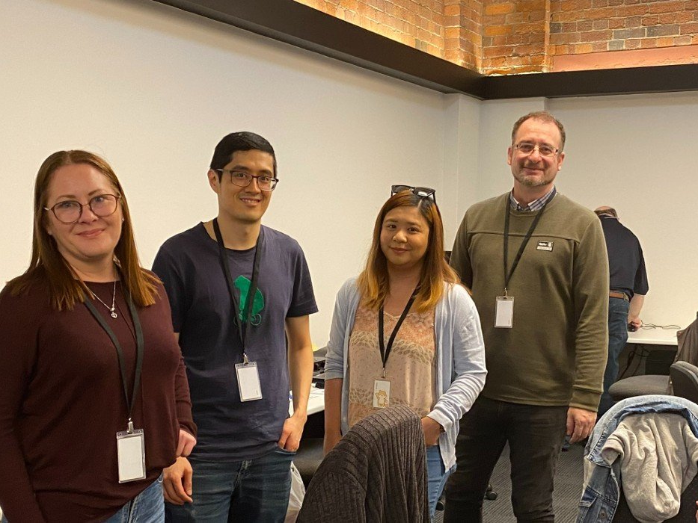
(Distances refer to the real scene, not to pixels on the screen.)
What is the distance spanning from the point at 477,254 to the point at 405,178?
3.14 m

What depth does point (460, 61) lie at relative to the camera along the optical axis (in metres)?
6.56

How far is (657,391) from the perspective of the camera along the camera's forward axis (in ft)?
15.8

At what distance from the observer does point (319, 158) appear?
488 cm

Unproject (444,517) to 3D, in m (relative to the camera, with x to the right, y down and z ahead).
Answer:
(0.32, 0.85, 2.76)

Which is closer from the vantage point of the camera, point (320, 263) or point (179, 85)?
point (179, 85)

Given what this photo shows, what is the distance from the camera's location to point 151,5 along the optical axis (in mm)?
3583

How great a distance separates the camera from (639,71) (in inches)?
242

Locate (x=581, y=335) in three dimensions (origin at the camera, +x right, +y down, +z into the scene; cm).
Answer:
(74, 24, 268)

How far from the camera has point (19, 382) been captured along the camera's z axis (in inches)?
60.3

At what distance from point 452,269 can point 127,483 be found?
1350 mm

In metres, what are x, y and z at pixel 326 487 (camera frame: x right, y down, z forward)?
(-0.04, 0.39, 1.43)

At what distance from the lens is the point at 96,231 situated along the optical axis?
5.44ft

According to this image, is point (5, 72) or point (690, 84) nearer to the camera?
point (5, 72)

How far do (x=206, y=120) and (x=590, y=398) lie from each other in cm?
226

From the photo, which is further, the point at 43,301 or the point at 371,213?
the point at 371,213

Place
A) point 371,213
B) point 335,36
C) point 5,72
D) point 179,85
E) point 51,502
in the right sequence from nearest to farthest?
point 51,502 → point 5,72 → point 179,85 → point 335,36 → point 371,213

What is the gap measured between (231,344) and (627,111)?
5154 mm

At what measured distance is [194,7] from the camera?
365 centimetres

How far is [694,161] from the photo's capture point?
6.26m

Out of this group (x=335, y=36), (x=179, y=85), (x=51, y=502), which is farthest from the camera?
(x=335, y=36)

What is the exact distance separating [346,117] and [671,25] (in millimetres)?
2930

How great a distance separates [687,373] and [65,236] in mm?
2657
